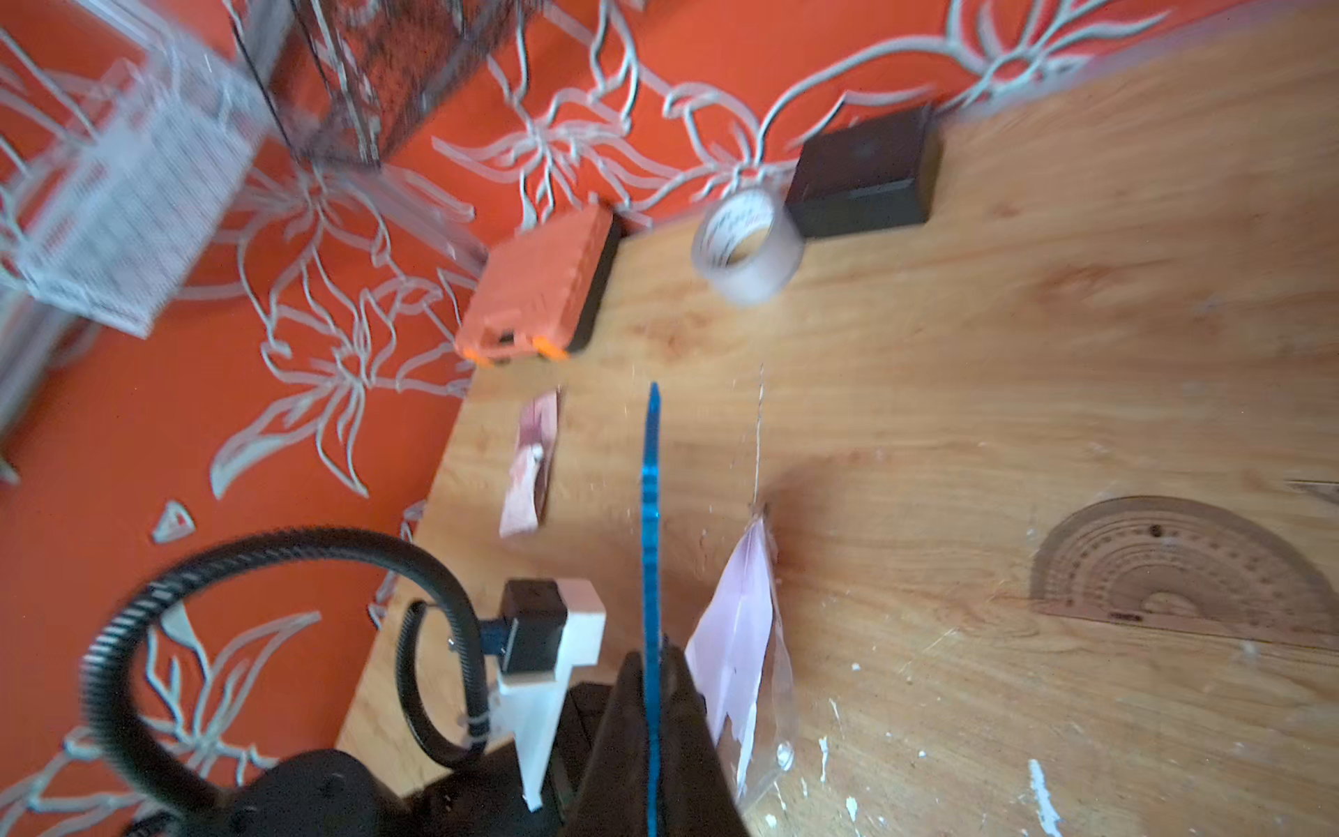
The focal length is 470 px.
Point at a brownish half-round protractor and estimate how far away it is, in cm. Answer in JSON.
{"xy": [1155, 562], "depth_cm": 22.3}
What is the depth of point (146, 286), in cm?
51.2
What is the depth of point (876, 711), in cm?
27.0
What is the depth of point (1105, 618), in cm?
22.7
